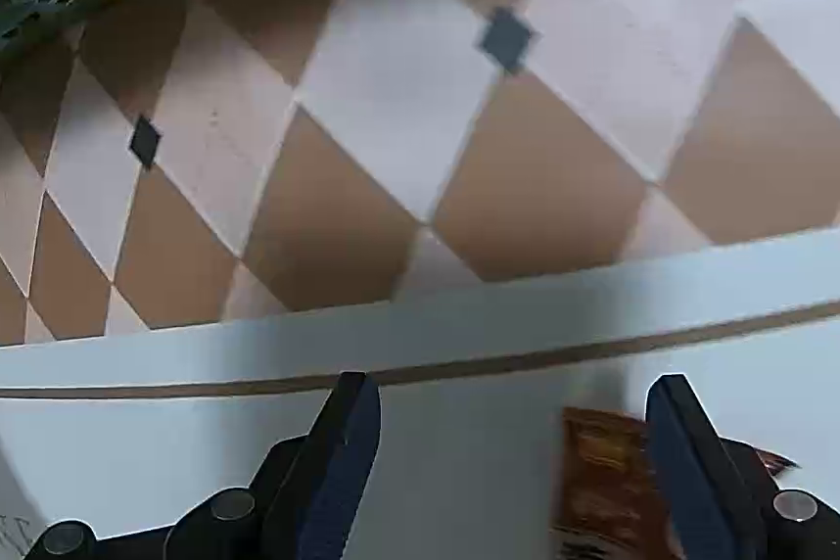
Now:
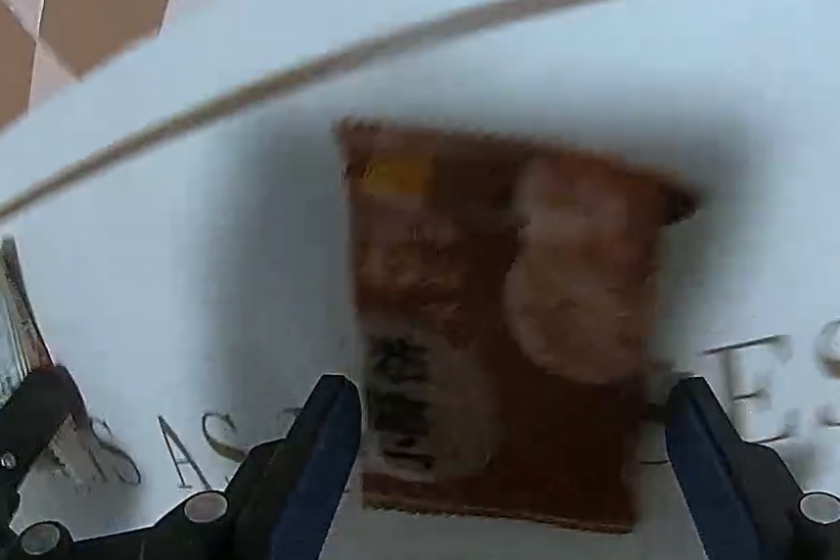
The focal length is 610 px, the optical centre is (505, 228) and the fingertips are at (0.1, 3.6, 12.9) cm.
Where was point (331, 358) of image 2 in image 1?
[524, 553]
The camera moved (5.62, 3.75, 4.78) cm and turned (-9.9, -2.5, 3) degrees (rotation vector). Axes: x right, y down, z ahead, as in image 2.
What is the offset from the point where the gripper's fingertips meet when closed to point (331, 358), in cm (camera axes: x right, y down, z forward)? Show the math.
Same point in image 1: (524, 553)
Lens distortion: large, but it has little effect on this depth
With the camera's turn undone = (524, 553) rotated by (9.9, 2.5, -3) degrees = (562, 427)
Shift in x = 562 - 331 = 231 px
Pixels from centre = 562 - 505 = 57 px
Depth = (focal length * move right - pixels from centre * move ahead) / shift = (610 * 5.62 - 57 * 4.78) / 231 = (3428.2 - 272.46) / 231 = 3155.74 / 231 = 13.7 cm
Right of the camera: about -4.1 cm
Down from the camera: about 3.1 cm
Offset = (right, down, depth) - fingertips = (-4.1, 3.1, 13.7) - (0.1, 3.6, 12.9) = (-4.2, -0.5, 0.8) cm
Between the fingers? maybe
